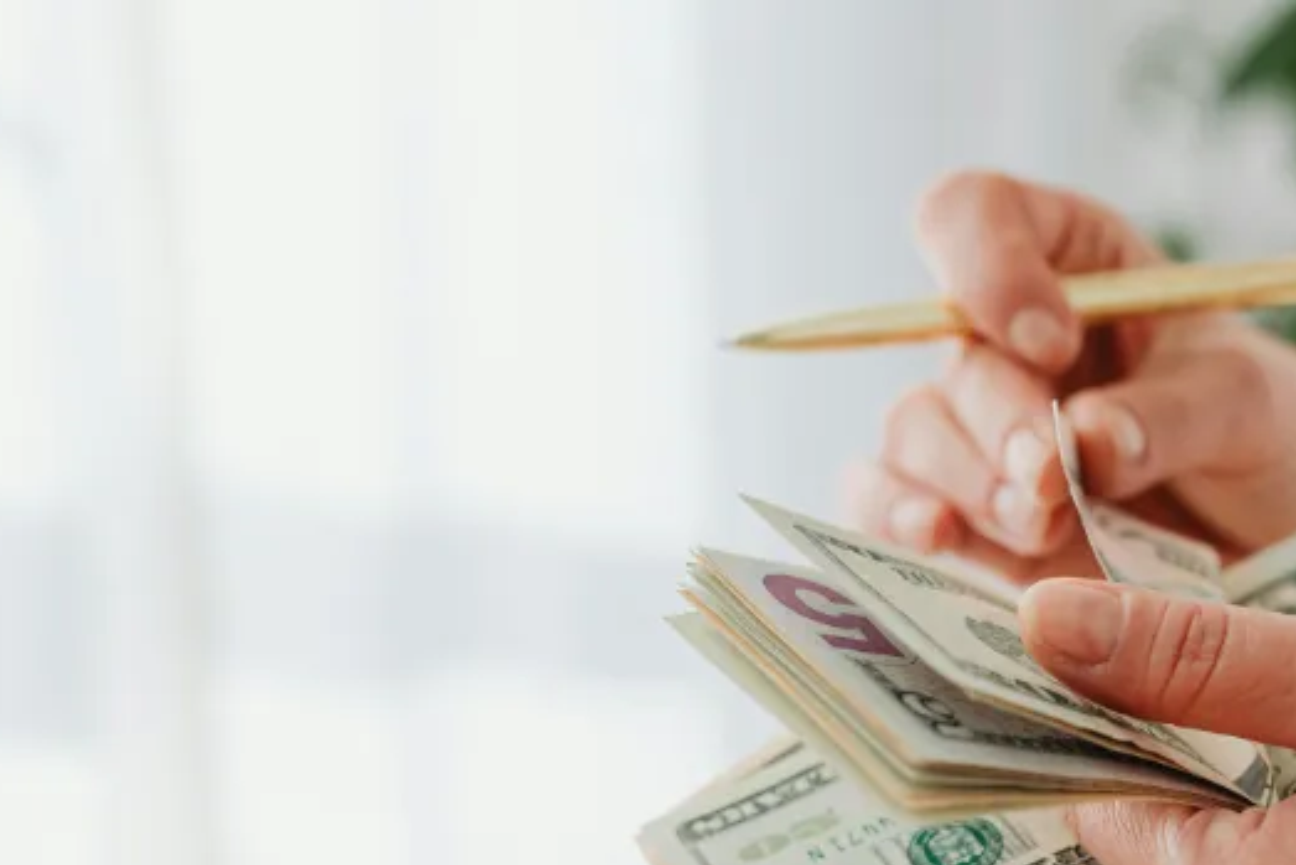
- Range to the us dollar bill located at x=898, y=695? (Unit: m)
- The depth is 0.551 metres.
